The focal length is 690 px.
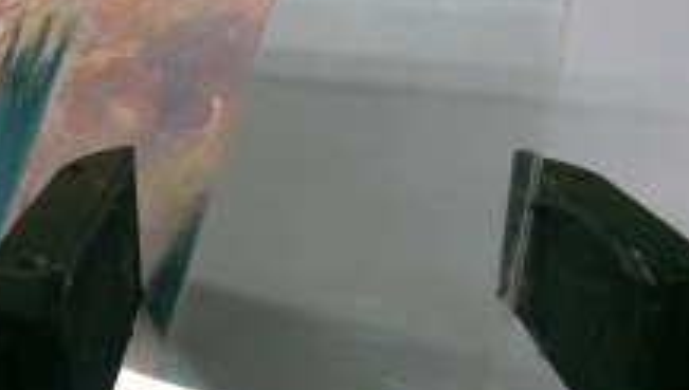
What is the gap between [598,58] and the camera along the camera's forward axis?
235 millimetres

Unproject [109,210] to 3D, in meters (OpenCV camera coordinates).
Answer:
(-0.029, 0.002, 0.083)

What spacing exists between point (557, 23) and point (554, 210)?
36 millimetres

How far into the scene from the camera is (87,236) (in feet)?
0.246

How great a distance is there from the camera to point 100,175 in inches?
3.50

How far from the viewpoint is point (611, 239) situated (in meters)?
0.081

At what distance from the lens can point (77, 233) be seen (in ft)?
0.244

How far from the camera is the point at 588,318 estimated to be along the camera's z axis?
0.280 ft

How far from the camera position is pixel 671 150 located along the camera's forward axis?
0.694ft

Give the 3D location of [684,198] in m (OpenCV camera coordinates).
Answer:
(0.093, 0.001, 0.203)

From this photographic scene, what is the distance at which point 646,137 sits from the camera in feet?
0.708

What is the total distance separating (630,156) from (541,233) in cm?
13.2

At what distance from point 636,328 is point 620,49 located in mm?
181

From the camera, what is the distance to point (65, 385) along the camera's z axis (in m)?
0.069

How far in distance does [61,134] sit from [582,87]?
0.164 meters

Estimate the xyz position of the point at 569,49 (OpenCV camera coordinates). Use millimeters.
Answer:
(75, -49, 240)
